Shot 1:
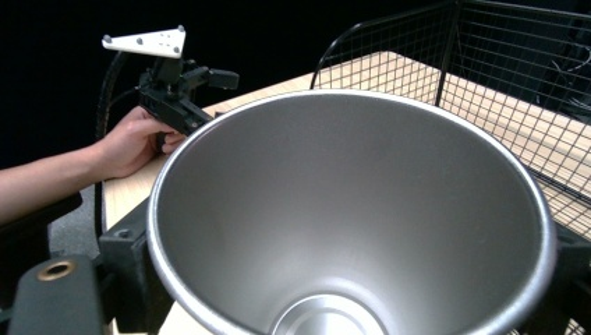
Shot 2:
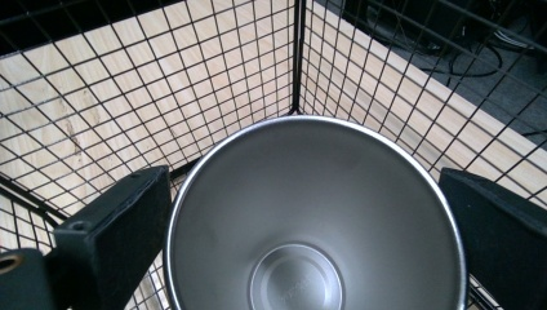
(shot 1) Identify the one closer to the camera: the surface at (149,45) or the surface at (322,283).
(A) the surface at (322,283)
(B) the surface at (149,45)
(A) the surface at (322,283)

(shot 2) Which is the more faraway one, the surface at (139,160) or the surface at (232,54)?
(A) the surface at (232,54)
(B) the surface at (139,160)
(A) the surface at (232,54)

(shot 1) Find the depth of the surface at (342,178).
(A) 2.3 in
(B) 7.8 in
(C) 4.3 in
(C) 4.3 in

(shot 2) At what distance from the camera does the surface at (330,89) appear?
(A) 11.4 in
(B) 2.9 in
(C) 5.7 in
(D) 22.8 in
(A) 11.4 in

